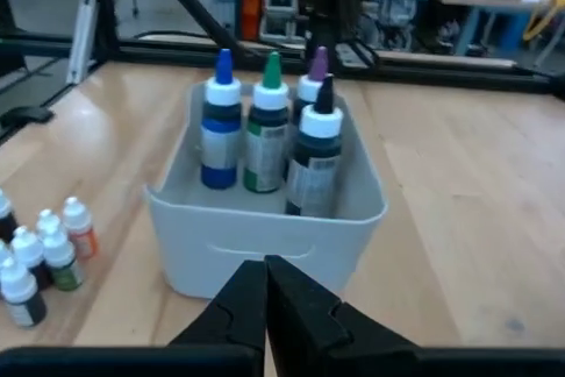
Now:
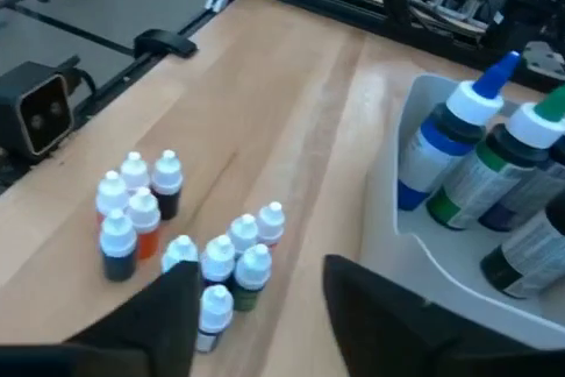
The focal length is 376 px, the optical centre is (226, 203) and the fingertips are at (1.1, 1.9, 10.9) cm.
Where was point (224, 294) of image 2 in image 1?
[13, 262]
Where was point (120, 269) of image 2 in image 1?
out of view
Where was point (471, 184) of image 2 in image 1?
[254, 152]
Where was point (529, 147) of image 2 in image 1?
[269, 110]
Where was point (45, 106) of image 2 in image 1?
out of view
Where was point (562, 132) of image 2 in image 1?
[285, 94]
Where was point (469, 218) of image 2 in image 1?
[269, 179]
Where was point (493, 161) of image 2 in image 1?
[255, 129]
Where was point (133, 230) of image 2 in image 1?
out of view
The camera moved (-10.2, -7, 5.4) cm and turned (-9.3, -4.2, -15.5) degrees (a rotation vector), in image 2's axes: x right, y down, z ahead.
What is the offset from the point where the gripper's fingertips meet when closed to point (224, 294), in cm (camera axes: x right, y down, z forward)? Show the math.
Same point in image 1: (13, 262)
Lens distortion: small
With the camera's turn undone = (13, 262) rotated by (9.3, 4.2, 15.5) degrees = (48, 147)
Disparity in x = 48 - 224 = -176 px
Pixels from centre = 48 - 226 = -178 px
Depth = (focal length * move right - pixels from centre * move ahead) / disparity = (376 * (-10.2) - (-178) * 5.4) / (-176) = (-3835.2 - (-961.2)) / (-176) = -2874 / (-176) = 16.3 cm
Right of the camera = (x - centre x) * depth / focal length = (224 - 226) * 16.3 / 376 = -0.1 cm
Down from the camera = (y - centre y) * depth / focal length = (294 - 203) * 16.3 / 376 = 3.9 cm
From the fingertips = (right, down, depth) - fingertips = (-0.1, 3.9, 16.3) - (1.1, 1.9, 10.9) = (-1.2, 2.0, 5.4) cm
Would the fingertips close on that exact spot? no
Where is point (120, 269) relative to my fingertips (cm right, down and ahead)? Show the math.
Same point in image 1: out of view, so can't triangulate
Estimated depth ≈ 19.9 cm
Right of the camera = (x - centre x) * depth / focal length = (120 - 226) * 19.9 / 376 = -5.6 cm
Down from the camera = (y - centre y) * depth / focal length = (269 - 203) * 19.9 / 376 = 3.5 cm
From the fingertips = (right, down, depth) - fingertips = (-5.6, 3.5, 19.9) - (1.1, 1.9, 10.9) = (-6.7, 1.6, 9.0) cm
Would the fingertips close on that exact spot? no
